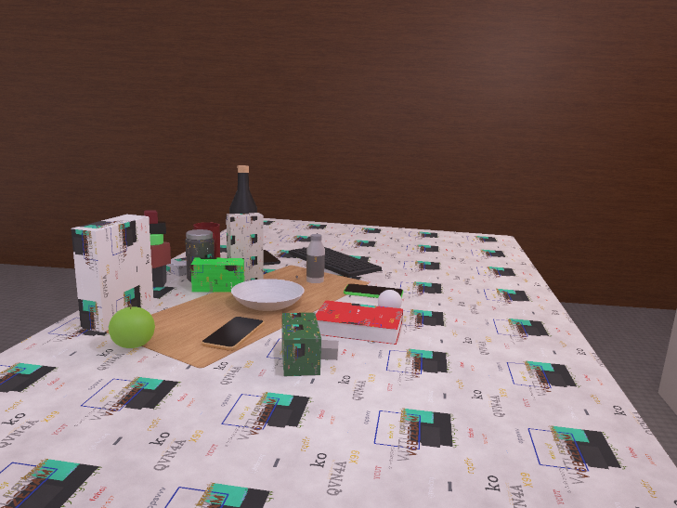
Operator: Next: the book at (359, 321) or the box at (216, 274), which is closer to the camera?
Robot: the book
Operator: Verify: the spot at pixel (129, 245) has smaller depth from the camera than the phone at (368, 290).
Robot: yep
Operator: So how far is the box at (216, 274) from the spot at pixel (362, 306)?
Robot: roughly 38.9 cm
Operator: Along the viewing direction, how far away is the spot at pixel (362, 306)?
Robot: roughly 118.3 cm
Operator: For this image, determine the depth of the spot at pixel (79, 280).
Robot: roughly 105.9 cm
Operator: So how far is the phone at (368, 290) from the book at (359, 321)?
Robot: roughly 27.8 cm
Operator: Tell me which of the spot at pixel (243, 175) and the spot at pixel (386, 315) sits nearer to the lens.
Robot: the spot at pixel (386, 315)
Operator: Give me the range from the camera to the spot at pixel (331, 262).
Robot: roughly 157.5 cm
